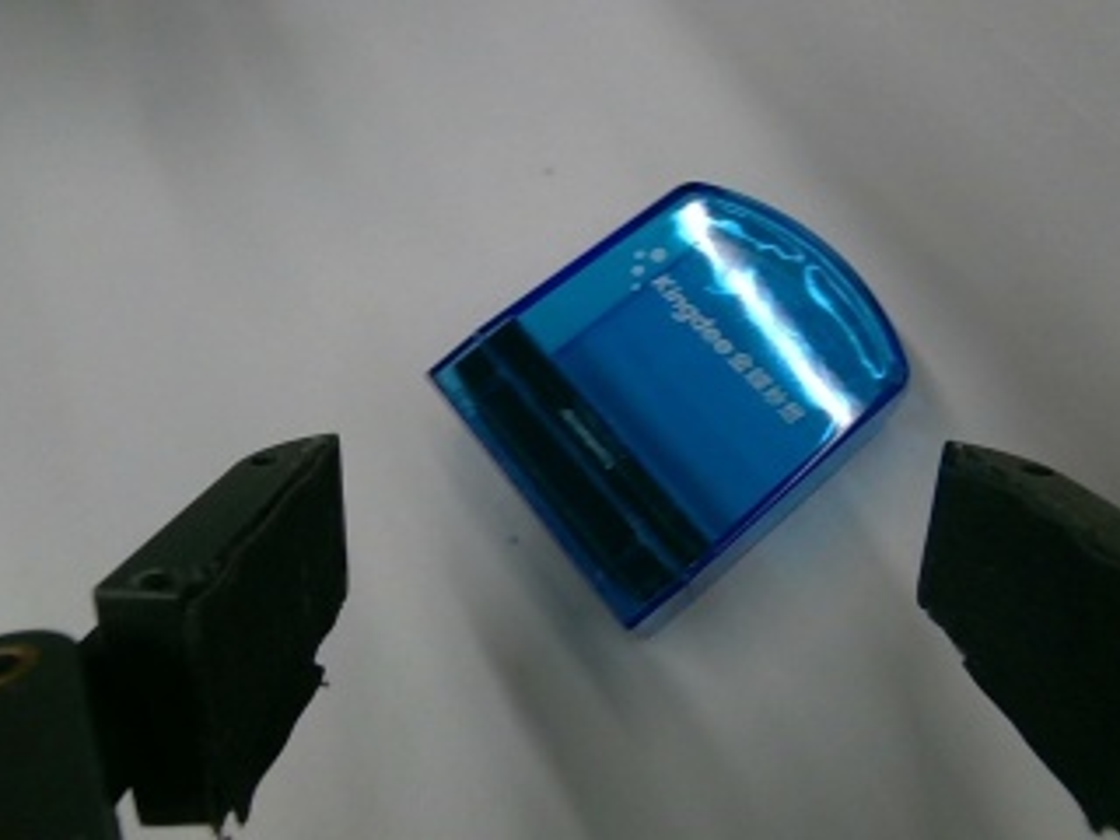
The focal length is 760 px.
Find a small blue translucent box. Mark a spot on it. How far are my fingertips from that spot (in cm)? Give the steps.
Where the fingertips would meet: pixel (618, 478), depth ≈ 11.2 cm
Small blue translucent box: pixel (677, 386), depth ≈ 11.2 cm
Ahead = object depth − fingertip depth = 11.2 − 11.2 = 0.0 cm
Right of the fingertips ≈ 0.9 cm
Down from the fingertips ≈ -1.3 cm
Total distance = √(ahead² + right² + down²) = √(0.0² + 0.9² + (-1.3)²) = 1.6 cm
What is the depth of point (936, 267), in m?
0.13
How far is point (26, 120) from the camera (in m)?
0.19
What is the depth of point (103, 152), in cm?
18.0
